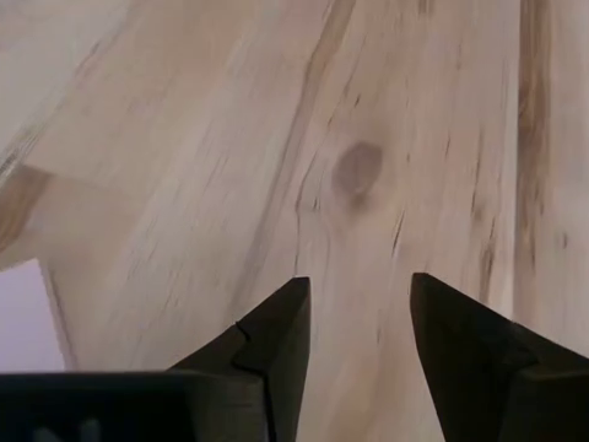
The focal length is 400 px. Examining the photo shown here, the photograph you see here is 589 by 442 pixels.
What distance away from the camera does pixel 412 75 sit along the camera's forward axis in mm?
178

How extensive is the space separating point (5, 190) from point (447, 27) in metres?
0.20

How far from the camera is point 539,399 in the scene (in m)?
0.05

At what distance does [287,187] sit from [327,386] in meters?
0.07

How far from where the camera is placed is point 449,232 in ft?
0.47

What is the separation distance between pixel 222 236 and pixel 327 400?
60 millimetres

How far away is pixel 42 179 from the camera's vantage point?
136 millimetres

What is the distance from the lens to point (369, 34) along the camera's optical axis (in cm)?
18.6

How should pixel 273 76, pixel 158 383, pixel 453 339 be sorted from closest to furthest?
pixel 158 383
pixel 453 339
pixel 273 76

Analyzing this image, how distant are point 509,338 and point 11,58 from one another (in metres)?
0.19

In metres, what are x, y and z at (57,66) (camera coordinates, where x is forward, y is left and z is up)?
(0.158, 0.090, 0.058)

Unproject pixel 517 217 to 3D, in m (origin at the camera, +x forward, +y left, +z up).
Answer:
(0.150, -0.088, 0.001)

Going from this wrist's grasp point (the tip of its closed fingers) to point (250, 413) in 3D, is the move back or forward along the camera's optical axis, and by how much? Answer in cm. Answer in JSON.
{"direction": "back", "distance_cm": 5.5}

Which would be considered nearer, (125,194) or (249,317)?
(249,317)

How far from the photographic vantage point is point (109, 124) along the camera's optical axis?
14.8cm

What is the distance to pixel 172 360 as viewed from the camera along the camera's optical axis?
4.50 inches

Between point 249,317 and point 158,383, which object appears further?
point 249,317

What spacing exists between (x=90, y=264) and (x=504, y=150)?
0.16 m

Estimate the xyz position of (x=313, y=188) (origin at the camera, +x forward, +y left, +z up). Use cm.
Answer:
(14.6, -0.7, 1.2)

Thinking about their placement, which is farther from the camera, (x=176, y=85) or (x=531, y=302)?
(x=176, y=85)

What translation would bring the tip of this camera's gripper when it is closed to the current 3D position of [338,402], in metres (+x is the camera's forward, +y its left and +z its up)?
(0.006, 0.007, -0.034)

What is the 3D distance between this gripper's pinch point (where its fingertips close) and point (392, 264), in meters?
0.03

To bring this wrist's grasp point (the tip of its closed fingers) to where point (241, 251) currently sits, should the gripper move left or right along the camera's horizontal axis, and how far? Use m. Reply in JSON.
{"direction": "left", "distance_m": 0.037}

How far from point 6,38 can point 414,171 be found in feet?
0.54

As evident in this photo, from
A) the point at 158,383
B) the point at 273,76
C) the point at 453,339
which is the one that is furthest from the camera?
the point at 273,76

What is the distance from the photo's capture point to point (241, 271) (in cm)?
12.8

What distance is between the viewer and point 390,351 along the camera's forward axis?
12.1cm
